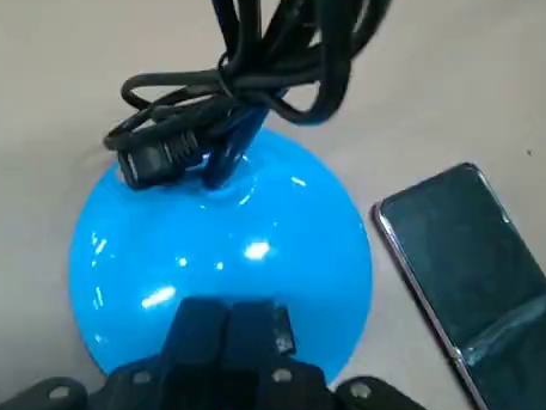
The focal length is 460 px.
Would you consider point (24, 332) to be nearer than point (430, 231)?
Yes

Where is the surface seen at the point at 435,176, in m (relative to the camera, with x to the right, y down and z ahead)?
(0.090, -0.016, 0.259)

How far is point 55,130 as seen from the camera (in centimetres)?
21.6

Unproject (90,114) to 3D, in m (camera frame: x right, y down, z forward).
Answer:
(-0.090, -0.045, 0.223)

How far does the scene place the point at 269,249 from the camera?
220 mm

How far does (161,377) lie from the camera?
10.0 cm

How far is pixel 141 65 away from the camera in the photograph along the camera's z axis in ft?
0.782

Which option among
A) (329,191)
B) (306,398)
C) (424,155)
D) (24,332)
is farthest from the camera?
(424,155)

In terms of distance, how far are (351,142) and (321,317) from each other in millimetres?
99

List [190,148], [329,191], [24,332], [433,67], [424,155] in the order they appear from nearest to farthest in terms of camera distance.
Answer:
[190,148] < [24,332] < [329,191] < [424,155] < [433,67]

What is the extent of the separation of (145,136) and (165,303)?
78mm

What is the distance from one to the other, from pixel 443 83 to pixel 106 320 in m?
0.237

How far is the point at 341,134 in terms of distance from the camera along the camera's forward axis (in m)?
0.259

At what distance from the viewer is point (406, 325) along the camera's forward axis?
0.235 metres

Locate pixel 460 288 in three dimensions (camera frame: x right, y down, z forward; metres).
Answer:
(0.096, 0.043, 0.242)

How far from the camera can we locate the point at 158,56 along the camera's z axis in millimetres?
242

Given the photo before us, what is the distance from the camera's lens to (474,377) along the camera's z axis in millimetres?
229

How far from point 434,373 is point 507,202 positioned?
4.35 inches

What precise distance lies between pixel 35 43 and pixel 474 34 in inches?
10.78

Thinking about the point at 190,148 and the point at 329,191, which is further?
the point at 329,191

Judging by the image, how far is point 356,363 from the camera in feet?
0.730

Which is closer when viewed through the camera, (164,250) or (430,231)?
(164,250)

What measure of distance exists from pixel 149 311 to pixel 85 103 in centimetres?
10.7
